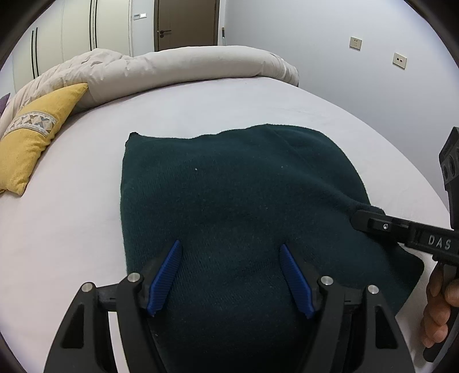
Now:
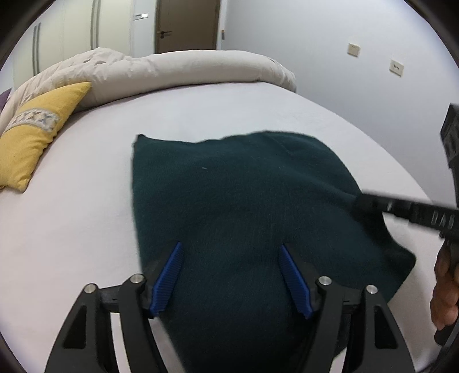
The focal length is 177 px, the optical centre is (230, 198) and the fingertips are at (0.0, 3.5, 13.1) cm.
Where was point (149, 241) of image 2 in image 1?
[143, 243]
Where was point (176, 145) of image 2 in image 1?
[171, 143]
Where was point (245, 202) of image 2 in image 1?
[242, 203]
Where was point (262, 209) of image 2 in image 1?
[261, 211]
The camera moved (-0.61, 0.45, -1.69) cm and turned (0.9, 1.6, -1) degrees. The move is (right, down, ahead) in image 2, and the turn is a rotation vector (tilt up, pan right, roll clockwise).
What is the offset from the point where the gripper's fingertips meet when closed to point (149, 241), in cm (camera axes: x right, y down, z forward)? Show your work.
Same point in image 1: (143, 243)
Lens distortion: too large to triangulate
Estimated depth ≈ 14.3 cm
Right of the camera ≈ -7.2 cm
Down from the camera ≈ 3.9 cm
From the fingertips = (right, down, depth) - fingertips = (-7.2, 3.9, 14.3) - (0.0, 3.5, 13.1) = (-7.2, 0.4, 1.2) cm
If I closed now, would that point be between the fingertips? no
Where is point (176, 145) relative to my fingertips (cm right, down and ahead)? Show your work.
Same point in image 1: (171, 143)
Lens distortion: small
Corrected for the turn = (171, 143) rotated by (-0.9, -1.6, 1) degrees = (167, 144)
Shift in x = 167 - 176 = -9 px, too small to triangulate
Estimated depth ≈ 22.7 cm
Right of the camera ≈ -7.3 cm
Down from the camera ≈ -7.2 cm
From the fingertips = (right, down, depth) - fingertips = (-7.3, -7.2, 22.7) - (0.0, 3.5, 13.1) = (-7.3, -10.7, 9.6) cm
If I closed now, would that point be between the fingertips? no
